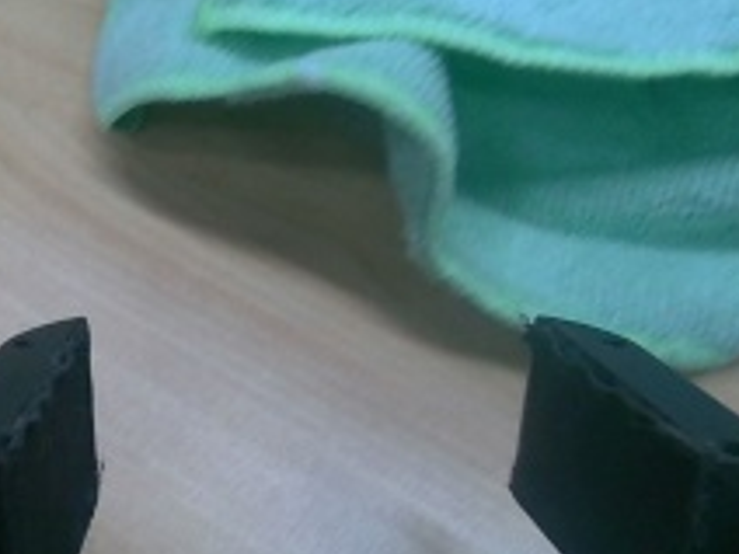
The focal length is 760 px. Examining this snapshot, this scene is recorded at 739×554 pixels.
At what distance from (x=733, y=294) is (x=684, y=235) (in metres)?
0.01

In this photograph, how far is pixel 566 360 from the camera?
9.4 centimetres

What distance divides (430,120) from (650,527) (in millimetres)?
75

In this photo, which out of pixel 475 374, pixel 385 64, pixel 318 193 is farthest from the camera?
pixel 318 193

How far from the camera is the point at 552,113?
0.17m

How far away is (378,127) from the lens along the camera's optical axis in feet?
0.66

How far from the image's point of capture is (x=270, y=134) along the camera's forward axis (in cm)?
19.7

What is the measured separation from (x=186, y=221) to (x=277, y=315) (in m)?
0.03

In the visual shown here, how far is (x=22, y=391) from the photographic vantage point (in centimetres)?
7.5

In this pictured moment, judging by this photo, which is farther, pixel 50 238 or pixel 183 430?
pixel 50 238

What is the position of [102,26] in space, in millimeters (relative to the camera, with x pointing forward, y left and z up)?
(199, 72, 68)

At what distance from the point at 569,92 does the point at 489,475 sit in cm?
8.2

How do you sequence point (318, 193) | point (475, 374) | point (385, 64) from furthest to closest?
1. point (318, 193)
2. point (475, 374)
3. point (385, 64)

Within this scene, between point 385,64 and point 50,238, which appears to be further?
point 50,238

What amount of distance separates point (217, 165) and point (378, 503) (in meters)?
0.09

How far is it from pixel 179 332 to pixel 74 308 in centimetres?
2.5

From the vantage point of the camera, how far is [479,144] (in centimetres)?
17.4

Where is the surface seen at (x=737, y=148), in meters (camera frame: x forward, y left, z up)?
(0.170, -0.073, 0.026)

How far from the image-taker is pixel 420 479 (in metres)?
0.15

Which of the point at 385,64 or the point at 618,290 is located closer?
the point at 385,64

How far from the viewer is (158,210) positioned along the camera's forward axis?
181 millimetres

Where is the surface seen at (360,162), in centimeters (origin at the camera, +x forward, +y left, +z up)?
(19.4, 0.3, 2.9)

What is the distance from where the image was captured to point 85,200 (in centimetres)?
18.1
